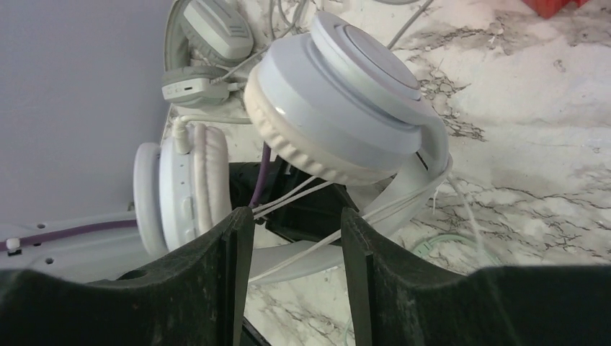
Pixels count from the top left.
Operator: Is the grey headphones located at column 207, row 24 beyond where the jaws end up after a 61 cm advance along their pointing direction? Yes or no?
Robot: No
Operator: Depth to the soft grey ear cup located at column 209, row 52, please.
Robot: About 44.3 cm
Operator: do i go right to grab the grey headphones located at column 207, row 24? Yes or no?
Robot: No
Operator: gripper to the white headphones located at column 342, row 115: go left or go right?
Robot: Right
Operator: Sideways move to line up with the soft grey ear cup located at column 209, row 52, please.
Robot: Left by 13.3 cm
